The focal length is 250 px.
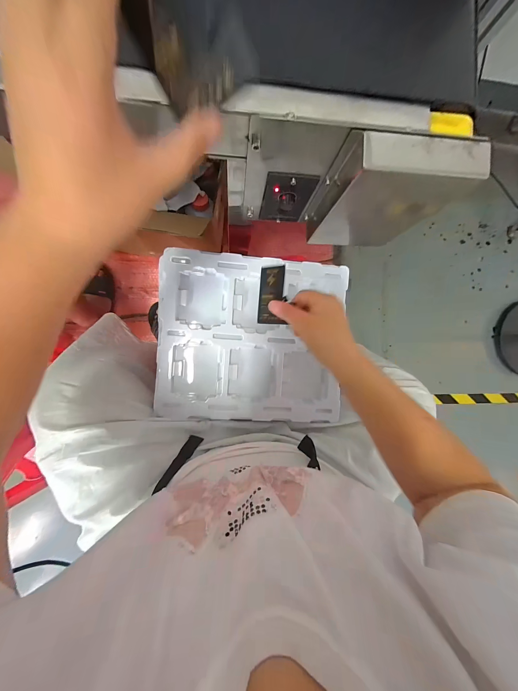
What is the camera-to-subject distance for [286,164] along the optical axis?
348 mm

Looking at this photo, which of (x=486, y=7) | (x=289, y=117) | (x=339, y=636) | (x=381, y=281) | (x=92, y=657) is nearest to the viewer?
(x=92, y=657)

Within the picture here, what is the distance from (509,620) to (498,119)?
1773 mm

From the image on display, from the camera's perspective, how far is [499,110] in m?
1.072

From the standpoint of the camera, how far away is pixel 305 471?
253mm

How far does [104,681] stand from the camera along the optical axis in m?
0.109

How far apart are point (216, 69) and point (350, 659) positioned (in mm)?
337

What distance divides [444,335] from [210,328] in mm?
1104

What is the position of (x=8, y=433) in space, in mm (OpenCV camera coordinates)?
(-186, 65, 182)

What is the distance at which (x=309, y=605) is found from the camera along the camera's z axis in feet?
0.502

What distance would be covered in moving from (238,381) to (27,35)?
37.9 centimetres

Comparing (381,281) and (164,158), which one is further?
(381,281)

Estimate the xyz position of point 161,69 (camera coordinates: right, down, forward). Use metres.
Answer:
(-0.058, -0.164, 0.146)

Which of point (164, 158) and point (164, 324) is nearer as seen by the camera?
point (164, 158)

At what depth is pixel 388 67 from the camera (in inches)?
13.99

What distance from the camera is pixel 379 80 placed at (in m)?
0.368

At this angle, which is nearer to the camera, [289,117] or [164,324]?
[289,117]

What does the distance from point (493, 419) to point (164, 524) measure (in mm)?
2470

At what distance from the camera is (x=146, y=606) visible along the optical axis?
13.9 centimetres

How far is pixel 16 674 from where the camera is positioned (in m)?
0.096

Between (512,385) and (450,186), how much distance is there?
904mm

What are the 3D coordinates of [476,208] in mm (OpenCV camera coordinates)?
(922, -582, 1039)

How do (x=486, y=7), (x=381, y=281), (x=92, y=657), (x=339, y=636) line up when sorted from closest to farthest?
(x=92, y=657) < (x=339, y=636) < (x=486, y=7) < (x=381, y=281)
